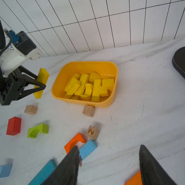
Q1. Along the gripper's axis, how far is the green arch @ (37, 130) ahead of the jaws? Roughly is fine.
A1. Around 22 cm.

Q2. How far is the numbered wooden cube @ (91, 132) from the end of the gripper fingers? Roughly is fine.
A2. Around 24 cm.

Q3. do i go right to grab the green arch @ (37, 130)?
A3. No.

Q4. can u tell if the orange arch @ (75, 142) is left or right of gripper
A4. Left.

Q5. Along the approach axis only, how far from the fingertips to the light blue bar @ (87, 148)? Roughly is fine.
A5. Around 15 cm.

Q6. The orange arch @ (75, 142) is how far from the camera? Roughly is fine.
A6. Around 33 cm.

Q7. how far sideways is the light blue bar @ (87, 148) from the tool tip
Roughly is fine.
A7. Left by 6 cm.

